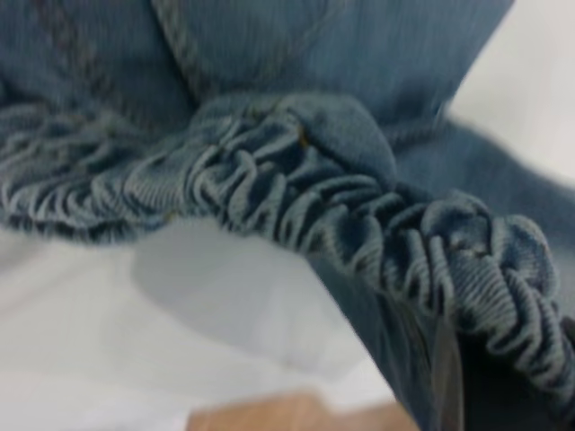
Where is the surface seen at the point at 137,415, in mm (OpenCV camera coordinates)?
(-90, 112, 320)

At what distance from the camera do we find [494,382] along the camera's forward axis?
0.092 m

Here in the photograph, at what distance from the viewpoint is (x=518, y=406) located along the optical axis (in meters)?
0.085

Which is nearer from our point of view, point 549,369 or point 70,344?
point 549,369

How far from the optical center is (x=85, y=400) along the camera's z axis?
0.296m

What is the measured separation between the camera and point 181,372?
33.5 centimetres

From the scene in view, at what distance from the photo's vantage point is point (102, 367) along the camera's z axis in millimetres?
297

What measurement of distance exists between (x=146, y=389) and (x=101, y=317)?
0.194 ft

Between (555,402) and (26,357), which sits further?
(26,357)

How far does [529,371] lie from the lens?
0.348 feet

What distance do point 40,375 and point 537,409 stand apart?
0.255 meters

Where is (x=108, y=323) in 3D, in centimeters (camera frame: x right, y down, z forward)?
(-9.7, 5.4, 29.1)

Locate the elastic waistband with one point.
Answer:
(296, 198)

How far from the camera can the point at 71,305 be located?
0.903 ft

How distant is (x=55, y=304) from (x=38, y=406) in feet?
0.180

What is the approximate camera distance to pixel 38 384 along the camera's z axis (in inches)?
10.89

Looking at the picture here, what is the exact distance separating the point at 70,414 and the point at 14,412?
29mm
